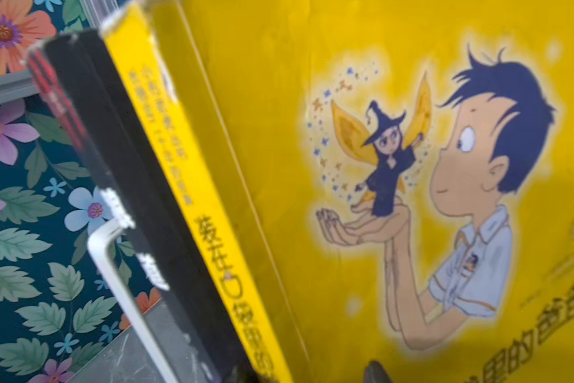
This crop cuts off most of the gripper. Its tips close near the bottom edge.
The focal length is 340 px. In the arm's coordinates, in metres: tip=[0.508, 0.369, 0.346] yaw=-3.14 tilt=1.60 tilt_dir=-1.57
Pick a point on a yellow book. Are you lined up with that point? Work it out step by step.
Yellow book: pixel (377, 102)
Where the gripper would land if lowered vertically: (298, 378)
Error right in the picture ≈ 0.032 m
Error up in the picture ≈ 0.026 m
Picture right, in the arm's axes = (cos(yaw), sin(yaw)) = (cos(-3.14), sin(-3.14)) = (-1.000, -0.002)
Picture up, in the arm's axes = (-sin(yaw), cos(yaw)) = (0.002, -1.000)
Move = error right × picture right + error up × picture up = 0.032 × (-1.000, -0.002) + 0.026 × (0.002, -1.000) = (-0.032, -0.026) m
New position = tip + move = (0.508, 0.369) + (-0.032, -0.026) = (0.476, 0.343) m
Distance to move = √((-0.032)² + (-0.026)²) = 0.041 m
Lined up (within 0.02 m)? 0.041 ≥ 0.02, so no
